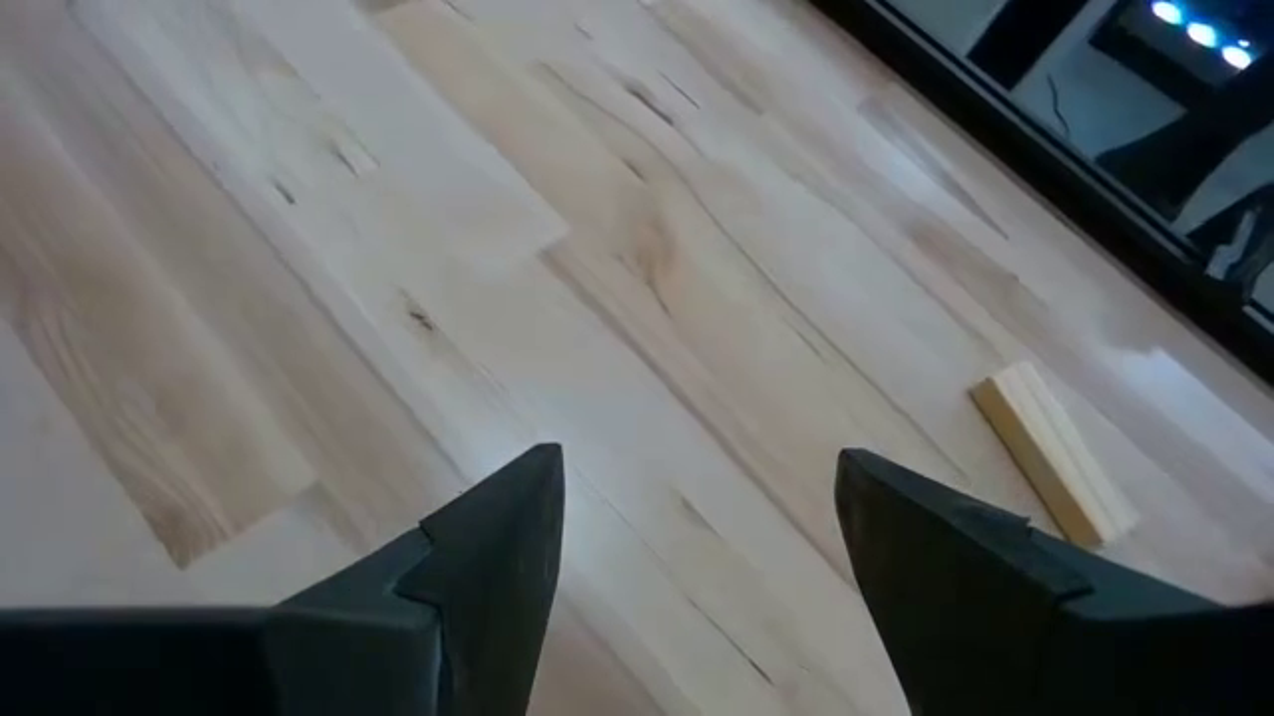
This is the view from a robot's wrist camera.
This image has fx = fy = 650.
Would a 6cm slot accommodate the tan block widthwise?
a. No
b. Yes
b. Yes
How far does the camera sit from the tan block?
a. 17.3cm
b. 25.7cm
b. 25.7cm
